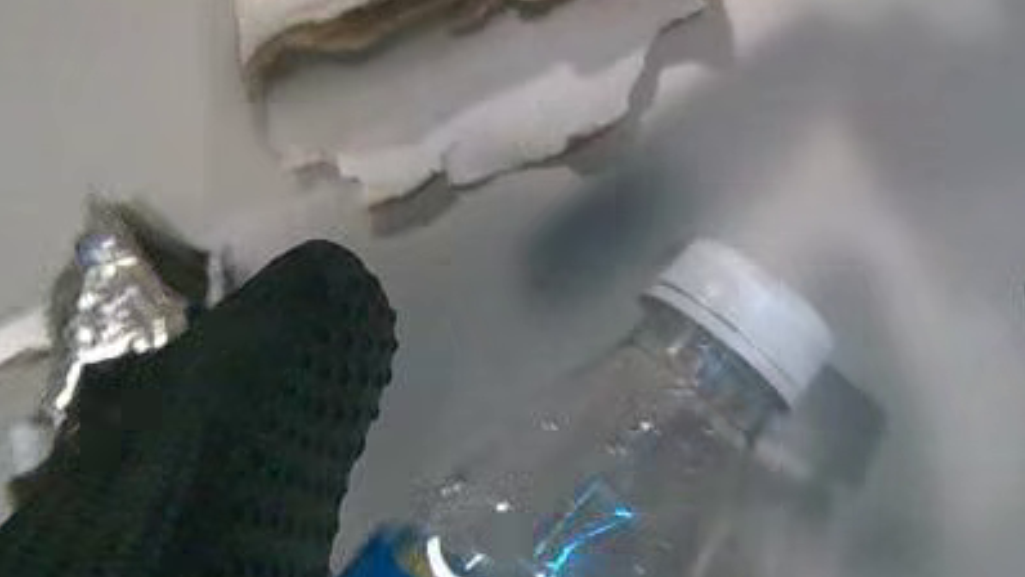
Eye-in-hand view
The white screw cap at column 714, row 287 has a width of 1.3 cm.
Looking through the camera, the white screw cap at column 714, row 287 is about 16.4 cm away.
